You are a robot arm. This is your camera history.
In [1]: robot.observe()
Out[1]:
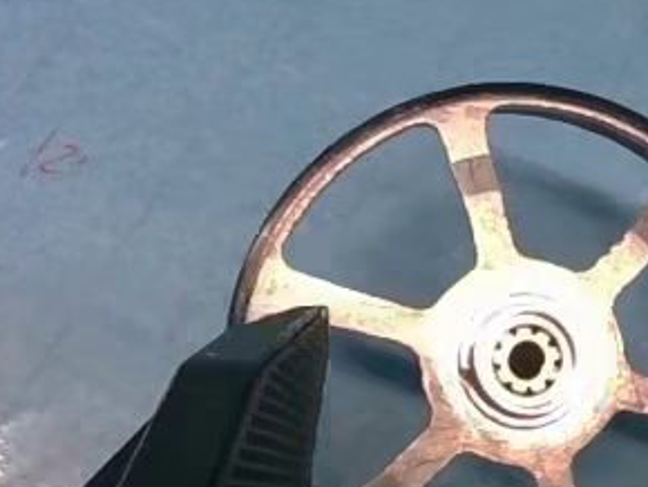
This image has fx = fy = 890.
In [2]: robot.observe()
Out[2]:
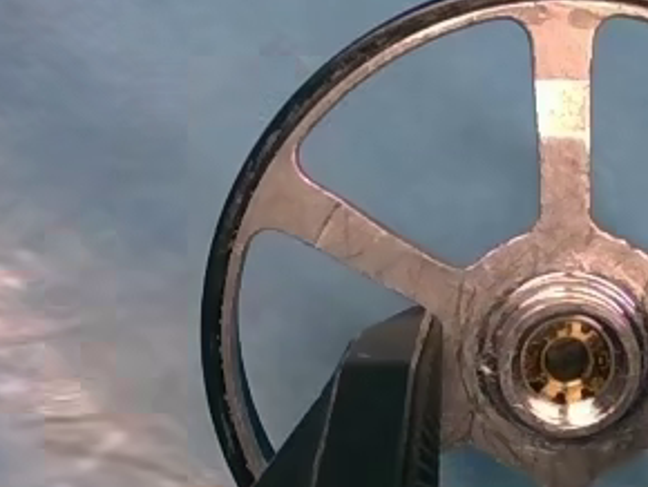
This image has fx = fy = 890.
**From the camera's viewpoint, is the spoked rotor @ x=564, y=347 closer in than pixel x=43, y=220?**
yes

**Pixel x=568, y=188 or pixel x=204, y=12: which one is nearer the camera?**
pixel x=568, y=188

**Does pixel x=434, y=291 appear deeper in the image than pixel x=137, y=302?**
no

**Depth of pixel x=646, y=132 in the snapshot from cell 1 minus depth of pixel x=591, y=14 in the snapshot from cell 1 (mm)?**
-77 millimeters

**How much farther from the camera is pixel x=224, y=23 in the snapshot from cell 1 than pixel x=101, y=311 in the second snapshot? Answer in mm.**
46 millimeters

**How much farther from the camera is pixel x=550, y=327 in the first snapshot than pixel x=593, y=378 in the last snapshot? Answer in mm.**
32 millimeters

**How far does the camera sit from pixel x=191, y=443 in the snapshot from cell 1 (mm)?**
74 millimeters

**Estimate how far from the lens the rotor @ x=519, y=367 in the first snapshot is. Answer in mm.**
125 millimeters

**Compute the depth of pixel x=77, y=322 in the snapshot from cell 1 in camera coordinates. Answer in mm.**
182 millimeters

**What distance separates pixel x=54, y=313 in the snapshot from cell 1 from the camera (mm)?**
183 millimeters

